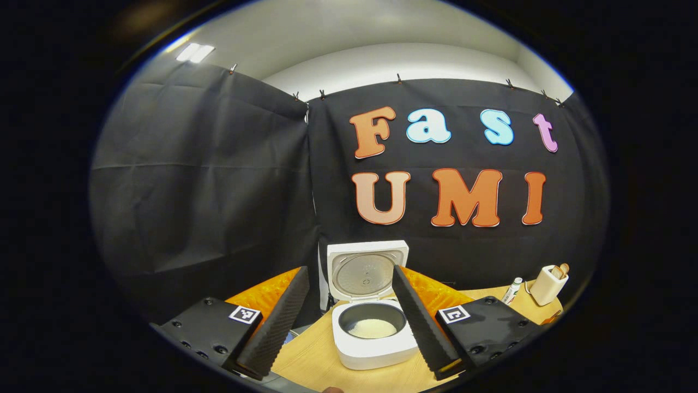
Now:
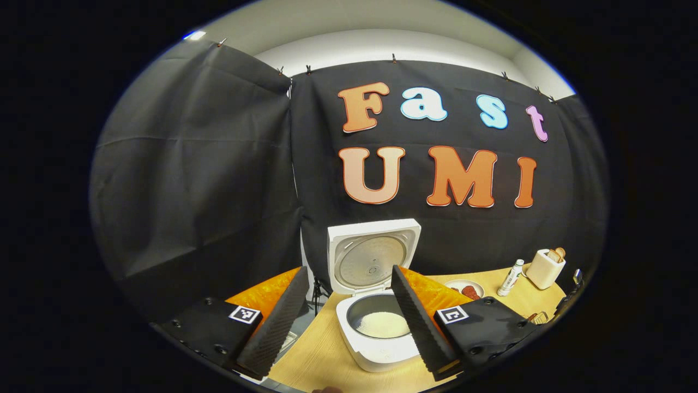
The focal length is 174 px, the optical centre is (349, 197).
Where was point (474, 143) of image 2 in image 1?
[478, 163]
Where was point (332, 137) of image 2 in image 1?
[345, 163]
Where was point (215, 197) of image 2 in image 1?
[242, 215]
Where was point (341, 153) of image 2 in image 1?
[354, 177]
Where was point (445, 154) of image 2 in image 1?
[448, 177]
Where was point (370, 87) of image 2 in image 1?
[378, 112]
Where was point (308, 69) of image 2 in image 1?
[322, 93]
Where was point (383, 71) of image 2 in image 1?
[389, 94]
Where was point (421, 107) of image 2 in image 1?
[425, 130]
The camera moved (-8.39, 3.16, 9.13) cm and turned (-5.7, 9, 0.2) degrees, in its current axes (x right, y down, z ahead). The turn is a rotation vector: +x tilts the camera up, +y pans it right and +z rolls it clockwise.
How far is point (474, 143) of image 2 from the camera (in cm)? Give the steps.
In image 1: (478, 163)
Lens distortion: too large to triangulate
Depth by eye ~ 65.2 cm
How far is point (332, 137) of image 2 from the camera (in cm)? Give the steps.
In image 1: (345, 163)
Lens distortion: too large to triangulate
Depth by eye ~ 89.0 cm
